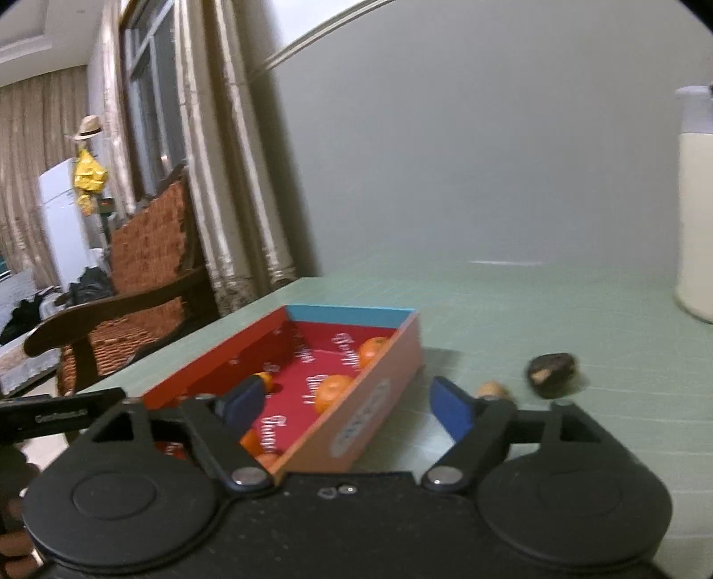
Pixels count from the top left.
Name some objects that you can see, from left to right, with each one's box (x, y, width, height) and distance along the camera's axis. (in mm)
- brown wicker armchair: [24, 167, 194, 228]; 1011 mm
- black bag: [66, 267, 50, 39]; 1648 mm
- yellow plastic bag: [74, 149, 34, 45]; 1713 mm
- beige curtain: [99, 0, 36, 220]; 1611 mm
- red cardboard box: [143, 305, 280, 169]; 397 mm
- beige curtain: [174, 0, 121, 315]; 760 mm
- orange fruit: [314, 375, 38, 40]; 254 mm
- orange fruit: [358, 337, 30, 32]; 296 mm
- small brown nut: [475, 381, 37, 19]; 221 mm

